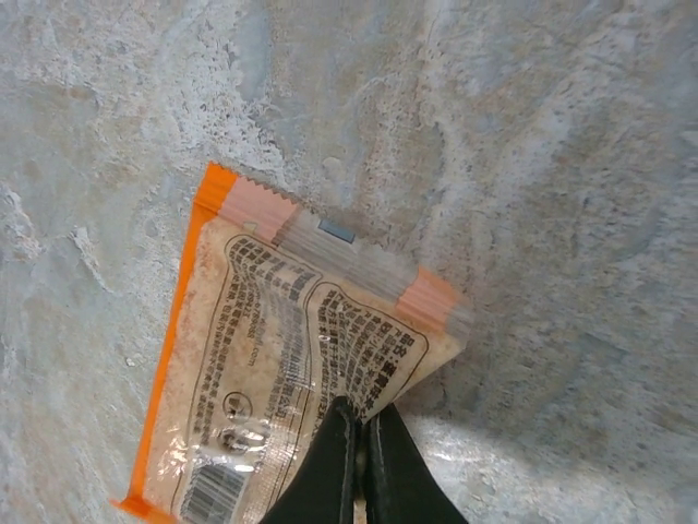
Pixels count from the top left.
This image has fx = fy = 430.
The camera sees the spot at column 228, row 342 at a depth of 10.3 centimetres.
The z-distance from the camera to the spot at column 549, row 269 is 8.3 centimetres.
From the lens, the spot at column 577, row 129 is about 7.7 centimetres away.
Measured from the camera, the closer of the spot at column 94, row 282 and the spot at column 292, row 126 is the spot at column 292, row 126.
